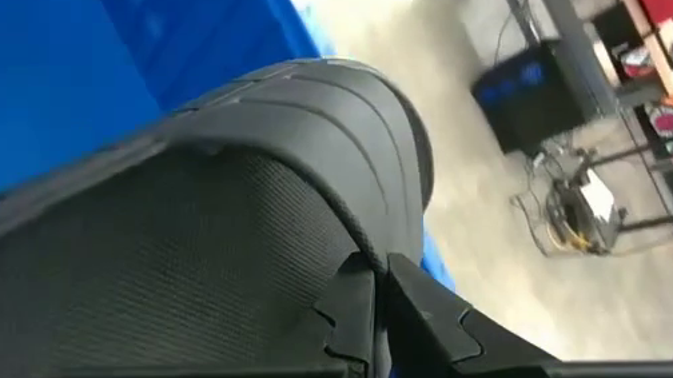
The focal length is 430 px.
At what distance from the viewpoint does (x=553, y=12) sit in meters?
2.313

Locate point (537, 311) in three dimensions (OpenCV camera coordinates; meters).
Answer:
(1.052, 0.643, 2.232)

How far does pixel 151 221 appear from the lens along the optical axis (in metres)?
0.123

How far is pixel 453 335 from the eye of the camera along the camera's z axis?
2.53 inches

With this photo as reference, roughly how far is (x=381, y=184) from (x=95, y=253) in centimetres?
7.8

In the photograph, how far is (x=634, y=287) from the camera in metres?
3.100

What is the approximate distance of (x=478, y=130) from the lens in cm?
233.7

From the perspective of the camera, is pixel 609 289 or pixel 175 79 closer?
pixel 175 79

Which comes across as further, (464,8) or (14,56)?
(464,8)

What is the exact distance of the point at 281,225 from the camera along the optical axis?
129 mm

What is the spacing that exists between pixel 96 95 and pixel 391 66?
176.5 centimetres

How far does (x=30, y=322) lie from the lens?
0.107 metres

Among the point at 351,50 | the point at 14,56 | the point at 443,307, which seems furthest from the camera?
the point at 351,50

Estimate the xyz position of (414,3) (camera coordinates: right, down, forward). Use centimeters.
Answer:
(41.3, -97.7, 229.8)

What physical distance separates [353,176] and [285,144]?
0.019 m

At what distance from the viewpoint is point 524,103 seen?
2.268 meters

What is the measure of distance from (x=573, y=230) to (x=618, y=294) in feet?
2.380

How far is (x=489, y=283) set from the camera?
6.658 ft

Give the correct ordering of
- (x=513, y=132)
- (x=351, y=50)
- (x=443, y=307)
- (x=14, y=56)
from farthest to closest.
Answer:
(x=513, y=132)
(x=351, y=50)
(x=14, y=56)
(x=443, y=307)

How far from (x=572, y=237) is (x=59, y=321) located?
2880 mm

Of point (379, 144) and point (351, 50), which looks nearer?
point (379, 144)

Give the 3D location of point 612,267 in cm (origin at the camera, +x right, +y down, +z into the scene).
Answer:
(190.9, 54.5, 293.5)

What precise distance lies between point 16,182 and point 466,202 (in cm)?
196.9
